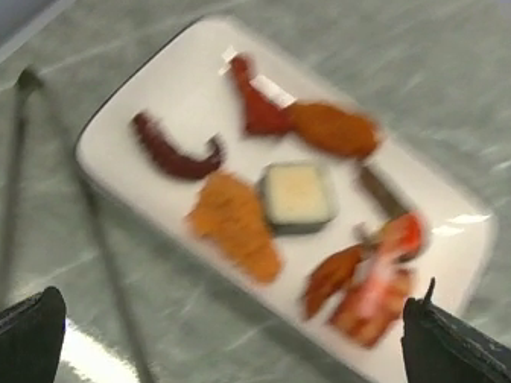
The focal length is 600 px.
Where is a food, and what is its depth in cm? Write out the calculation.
Position in the image: (224, 218)
Edges: (200, 193), (276, 251)
Apparent size = √((276 − 200)² + (251 − 193)²) = 96 px
Actual size ≈ 5.6 cm
Distance = focal length × actual size ÷ apparent size = 600 × 5.6 ÷ 96 = 35.0 cm
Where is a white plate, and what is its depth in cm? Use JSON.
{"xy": [181, 85], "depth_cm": 38.7}
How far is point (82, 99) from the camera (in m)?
0.39
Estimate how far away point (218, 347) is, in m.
0.35
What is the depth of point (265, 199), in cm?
36.4
